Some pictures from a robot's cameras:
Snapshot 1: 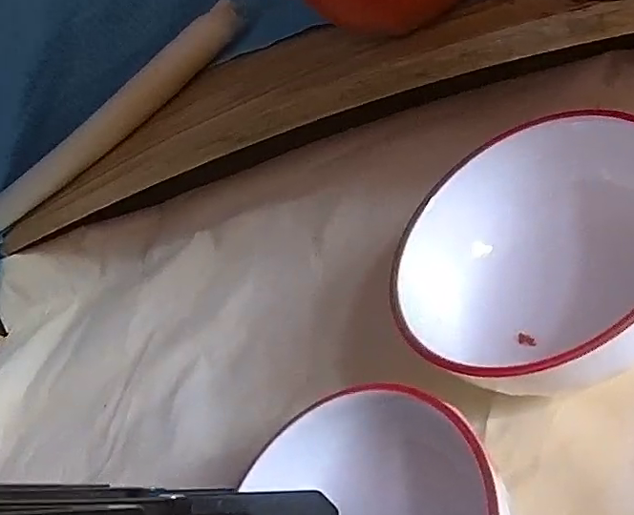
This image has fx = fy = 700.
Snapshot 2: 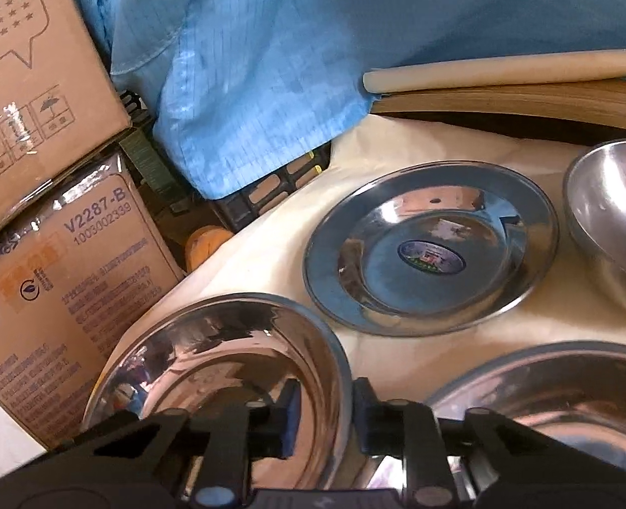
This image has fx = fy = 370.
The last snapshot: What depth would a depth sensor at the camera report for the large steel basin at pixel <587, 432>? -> 10.3 centimetres.
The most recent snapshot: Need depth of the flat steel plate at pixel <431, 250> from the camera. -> 23.0 centimetres.
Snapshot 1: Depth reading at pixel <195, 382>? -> 30.7 centimetres.
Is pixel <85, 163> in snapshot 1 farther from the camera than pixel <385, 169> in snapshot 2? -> Yep.
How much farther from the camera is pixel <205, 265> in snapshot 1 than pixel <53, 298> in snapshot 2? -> 12.7 centimetres.
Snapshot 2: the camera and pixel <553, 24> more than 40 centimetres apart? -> Nope.
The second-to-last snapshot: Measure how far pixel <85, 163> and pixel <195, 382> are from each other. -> 14.9 centimetres.
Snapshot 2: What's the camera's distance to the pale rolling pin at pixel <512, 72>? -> 21.8 centimetres.
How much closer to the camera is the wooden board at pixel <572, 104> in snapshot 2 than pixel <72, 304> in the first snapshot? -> 27.5 centimetres.
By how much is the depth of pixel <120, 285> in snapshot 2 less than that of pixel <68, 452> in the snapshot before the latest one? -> 8.6 centimetres.
